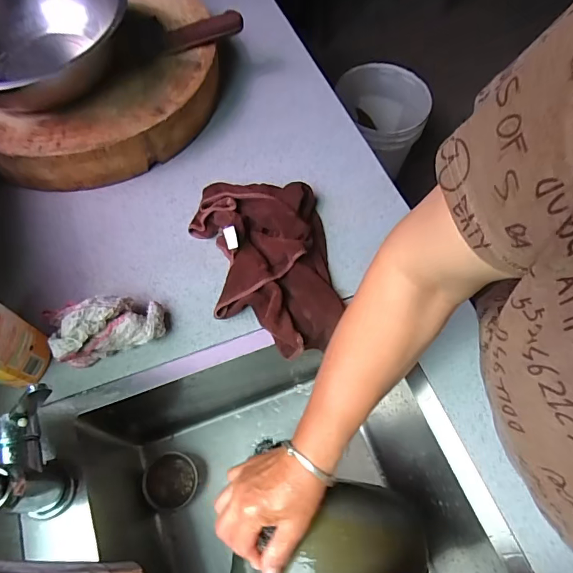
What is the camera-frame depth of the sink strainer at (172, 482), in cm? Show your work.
Opposite edges: (141, 481), (202, 481)
Physical size parallel to the image plane ≈ 9.0 cm
Size in pixels = 202 - 141 = 61 px
Focal length ≈ 420 px
Distance = focal length * physical size / size in pixels = 420 * 9.0 / 61 = 62.0 cm
